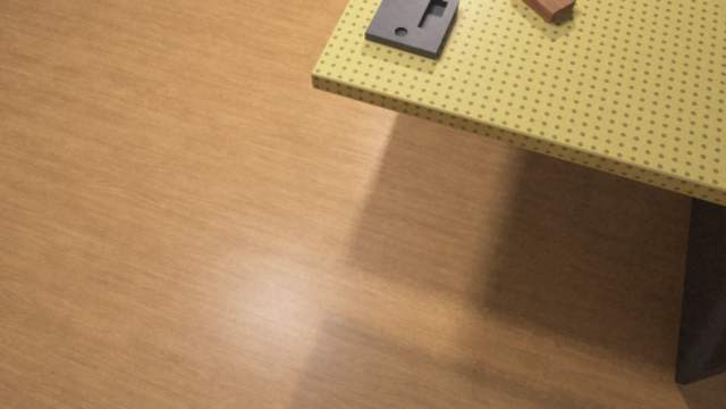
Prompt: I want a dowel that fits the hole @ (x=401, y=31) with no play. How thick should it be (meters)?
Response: 0.017 m.

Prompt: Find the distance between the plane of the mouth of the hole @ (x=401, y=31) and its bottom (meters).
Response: 0.006 m.

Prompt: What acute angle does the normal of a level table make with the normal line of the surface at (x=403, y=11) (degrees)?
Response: 0°.

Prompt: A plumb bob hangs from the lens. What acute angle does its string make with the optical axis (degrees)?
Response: 28°.

